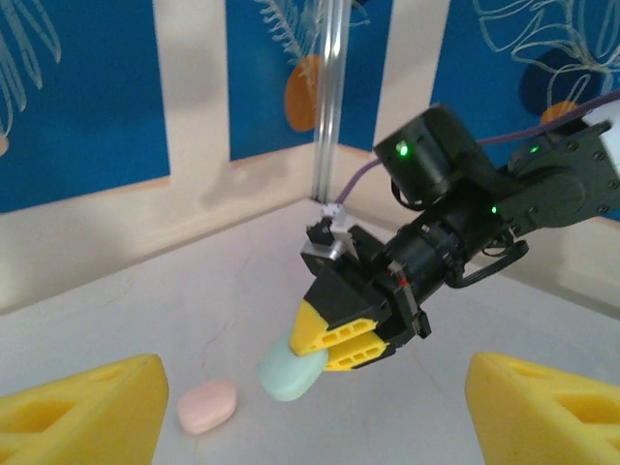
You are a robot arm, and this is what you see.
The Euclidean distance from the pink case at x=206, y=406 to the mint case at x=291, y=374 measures 0.145 m.
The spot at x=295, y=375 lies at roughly 0.276 m from the camera.
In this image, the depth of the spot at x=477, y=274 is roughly 0.297 m.
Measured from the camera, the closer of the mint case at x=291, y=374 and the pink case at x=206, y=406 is the mint case.
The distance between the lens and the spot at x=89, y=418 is 0.064 m.
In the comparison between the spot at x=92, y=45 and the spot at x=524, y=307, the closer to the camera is the spot at x=92, y=45.
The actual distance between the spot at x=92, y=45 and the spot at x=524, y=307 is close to 0.720 m.
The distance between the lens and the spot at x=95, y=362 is 0.436 m.
